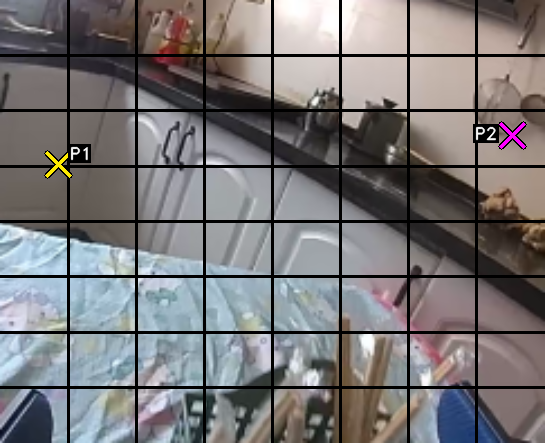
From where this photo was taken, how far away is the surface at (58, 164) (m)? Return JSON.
{"result_m": 1.50}
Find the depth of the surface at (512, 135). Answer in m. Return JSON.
{"result_m": 1.23}
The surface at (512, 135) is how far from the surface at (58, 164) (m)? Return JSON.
{"result_m": 1.43}
